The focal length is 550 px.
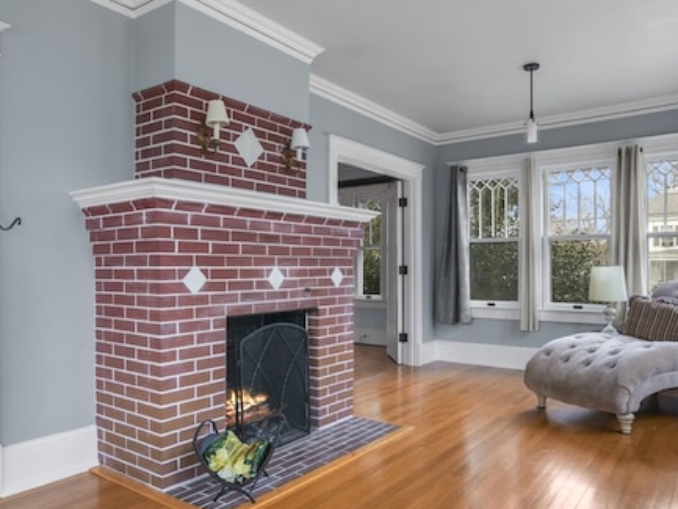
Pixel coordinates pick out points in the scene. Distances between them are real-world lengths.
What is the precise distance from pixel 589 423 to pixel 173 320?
285cm

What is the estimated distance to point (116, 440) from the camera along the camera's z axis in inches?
108

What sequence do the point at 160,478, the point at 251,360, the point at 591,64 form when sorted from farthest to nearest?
the point at 591,64
the point at 251,360
the point at 160,478

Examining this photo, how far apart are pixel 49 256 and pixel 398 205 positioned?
391 cm

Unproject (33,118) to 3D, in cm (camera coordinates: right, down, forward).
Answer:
(-147, -65, 263)

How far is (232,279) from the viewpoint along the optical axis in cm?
287

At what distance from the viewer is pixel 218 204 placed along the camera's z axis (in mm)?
2683

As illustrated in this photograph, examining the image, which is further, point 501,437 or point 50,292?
point 501,437

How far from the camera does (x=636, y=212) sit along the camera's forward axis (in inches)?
195

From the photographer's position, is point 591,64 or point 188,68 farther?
point 591,64

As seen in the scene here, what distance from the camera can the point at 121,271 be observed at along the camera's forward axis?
8.88 ft

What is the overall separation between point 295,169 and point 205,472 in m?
1.92

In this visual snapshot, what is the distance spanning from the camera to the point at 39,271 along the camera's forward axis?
8.65 ft

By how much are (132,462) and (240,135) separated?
1.86 m

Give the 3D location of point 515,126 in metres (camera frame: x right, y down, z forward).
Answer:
(1.81, -1.31, 5.70)

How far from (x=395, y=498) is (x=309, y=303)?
133cm

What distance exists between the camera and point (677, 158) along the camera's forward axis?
4988 mm

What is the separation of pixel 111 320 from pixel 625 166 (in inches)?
178

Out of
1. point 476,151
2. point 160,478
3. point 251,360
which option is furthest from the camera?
point 476,151

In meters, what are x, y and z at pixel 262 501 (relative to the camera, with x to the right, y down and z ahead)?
(-0.34, 1.09, 2.38)

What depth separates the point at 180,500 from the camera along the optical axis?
2.39 metres

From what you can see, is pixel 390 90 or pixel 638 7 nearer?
pixel 638 7

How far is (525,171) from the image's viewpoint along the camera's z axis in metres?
5.62
